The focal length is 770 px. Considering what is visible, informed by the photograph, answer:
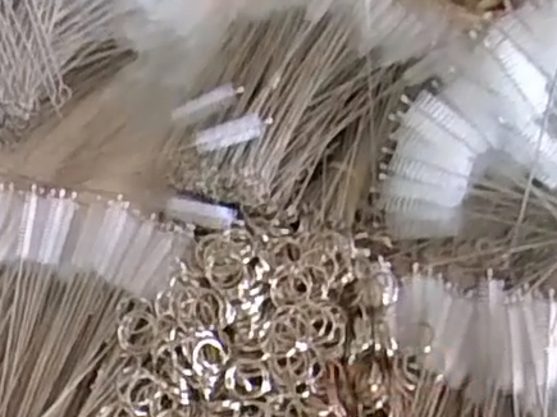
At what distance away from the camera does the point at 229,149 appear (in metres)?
0.544

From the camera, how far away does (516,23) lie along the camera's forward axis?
0.528m

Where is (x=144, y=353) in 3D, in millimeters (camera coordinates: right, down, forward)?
(-86, 92, 469)

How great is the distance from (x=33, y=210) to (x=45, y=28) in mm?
159

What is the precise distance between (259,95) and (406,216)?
136mm

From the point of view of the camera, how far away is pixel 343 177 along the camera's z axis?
57.5 centimetres

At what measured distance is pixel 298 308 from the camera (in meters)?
0.494

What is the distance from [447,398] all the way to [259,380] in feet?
0.378

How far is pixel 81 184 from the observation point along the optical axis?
60.5 centimetres

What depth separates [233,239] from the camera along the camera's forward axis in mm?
514

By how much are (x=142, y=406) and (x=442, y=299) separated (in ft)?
0.654

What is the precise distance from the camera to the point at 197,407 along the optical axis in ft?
1.522

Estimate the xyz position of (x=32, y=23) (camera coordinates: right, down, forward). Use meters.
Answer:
(-0.192, -0.142, 0.591)

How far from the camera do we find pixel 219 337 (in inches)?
18.95

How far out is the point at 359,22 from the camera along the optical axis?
1.921ft

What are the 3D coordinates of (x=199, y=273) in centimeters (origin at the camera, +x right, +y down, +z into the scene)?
(-5.4, 4.3, 50.1)

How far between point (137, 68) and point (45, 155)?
0.349 ft
